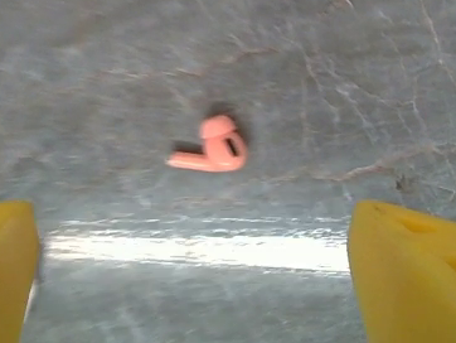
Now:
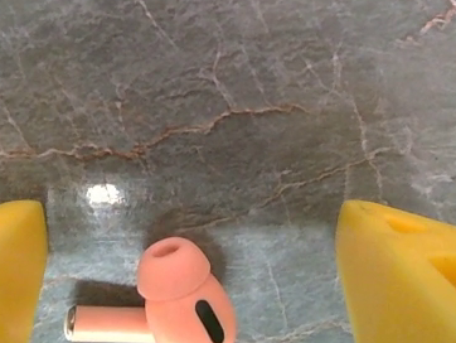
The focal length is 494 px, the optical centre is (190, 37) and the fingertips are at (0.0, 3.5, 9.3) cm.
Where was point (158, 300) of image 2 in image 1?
[207, 137]
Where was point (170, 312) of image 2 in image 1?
[214, 142]
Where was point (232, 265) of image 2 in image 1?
[250, 135]
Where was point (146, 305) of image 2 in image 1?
[203, 143]
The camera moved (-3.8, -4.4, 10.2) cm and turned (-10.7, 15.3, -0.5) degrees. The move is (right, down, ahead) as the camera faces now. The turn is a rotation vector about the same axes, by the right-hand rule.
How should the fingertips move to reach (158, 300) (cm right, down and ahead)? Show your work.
Same point in image 1: (207, 137)
Lens distortion: small
Without the rotation = (207, 137) rotated by (10.7, -15.3, 0.5) degrees = (73, 44)
Shift in y = 44 - 300 = -256 px
Pixels from centre = 44 - 37 = 7 px
Depth = (focal length * move down - pixels from centre * move ahead) / shift = (494 * (-4.4) - 7 * 10.2) / (-256) = (-2173.6 - 71.4) / (-256) = -2245 / (-256) = 8.8 cm
Right of the camera = (x - centre x) * depth / focal length = (158 - 190) * 8.8 / 494 = -0.6 cm
Down from the camera = (y - centre y) * depth / focal length = (300 - 37) * 8.8 / 494 = 4.7 cm
From the fingertips = (right, down, depth) - fingertips = (-0.6, 4.7, 8.8) - (0.0, 3.5, 9.3) = (-0.6, 1.2, -0.5) cm
Would the fingertips close on that exact spot? yes
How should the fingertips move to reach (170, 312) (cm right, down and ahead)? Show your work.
Same point in image 1: (214, 142)
Lens distortion: small
Without the rotation = (214, 142) rotated by (10.7, -15.3, 0.5) degrees = (80, 49)
Shift in y = 49 - 312 = -263 px
Pixels from centre = 49 - 37 = 12 px
Depth = (focal length * move down - pixels from centre * move ahead) / shift = (494 * (-4.4) - 12 * 10.2) / (-263) = (-2173.6 - 122.4) / (-263) = -2296 / (-263) = 8.7 cm
Right of the camera = (x - centre x) * depth / focal length = (170 - 190) * 8.7 / 494 = -0.4 cm
Down from the camera = (y - centre y) * depth / focal length = (312 - 37) * 8.7 / 494 = 4.8 cm
From the fingertips = (right, down, depth) - fingertips = (-0.4, 4.8, 8.7) - (0.0, 3.5, 9.3) = (-0.4, 1.3, -0.6) cm
Would the fingertips close on that exact spot? yes
